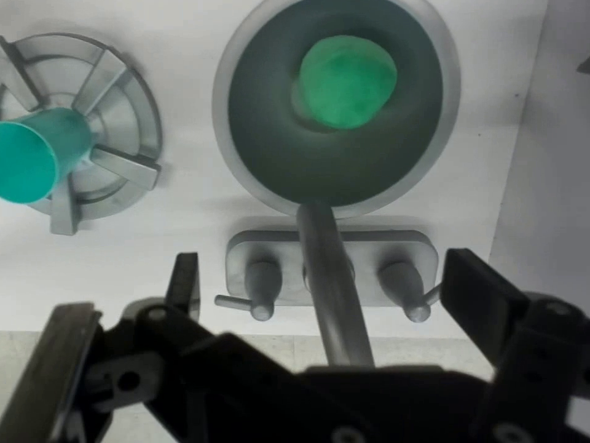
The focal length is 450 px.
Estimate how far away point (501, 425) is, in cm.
7.1
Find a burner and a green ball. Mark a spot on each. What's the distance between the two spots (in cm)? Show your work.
Burner: at (119, 116), depth ≈ 32.4 cm
Green ball: at (347, 81), depth ≈ 33.6 cm
Offset in the image plane ≈ 16.9 cm
Depth offset = 33.6 - 32.4 = 1.2 cm
Straight-line distance = √(offset in the image plane² + depth offset²) = √(16.9² + 1.2²) = 16.9 cm
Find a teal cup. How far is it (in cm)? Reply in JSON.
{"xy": [33, 154], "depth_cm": 28.2}
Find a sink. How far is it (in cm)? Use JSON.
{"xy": [450, 80], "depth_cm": 31.9}
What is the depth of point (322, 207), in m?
0.262
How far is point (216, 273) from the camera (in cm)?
39.3
